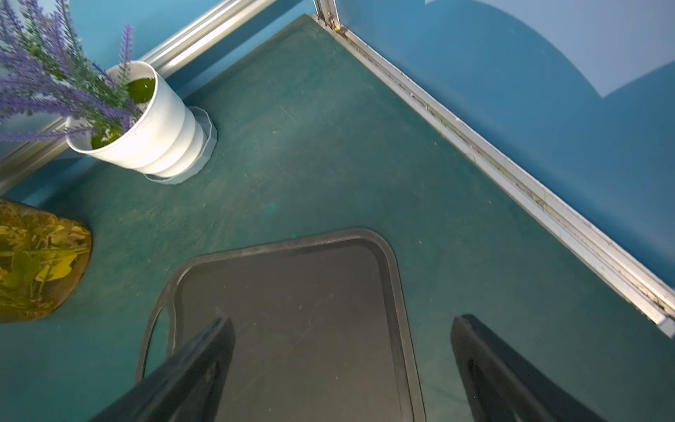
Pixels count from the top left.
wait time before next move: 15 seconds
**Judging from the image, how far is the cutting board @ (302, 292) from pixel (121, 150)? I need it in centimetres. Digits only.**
26.9

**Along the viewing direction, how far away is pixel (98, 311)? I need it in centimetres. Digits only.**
33.2

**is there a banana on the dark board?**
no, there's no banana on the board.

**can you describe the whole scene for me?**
it's a view down onto a dark green surface with blue panels along the back and right edges. a white pot with a purple-flowered plant sits near the top left, with an amber see-through container holding something leafy below it. a dark flat board with a raised rim and rounded corners lies near the bottom, between two dark gripper fingers.

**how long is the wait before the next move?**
the wait is 15 seconds.

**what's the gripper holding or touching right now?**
the gripper doesn't seem to be holding anything, its dark fingers are open.

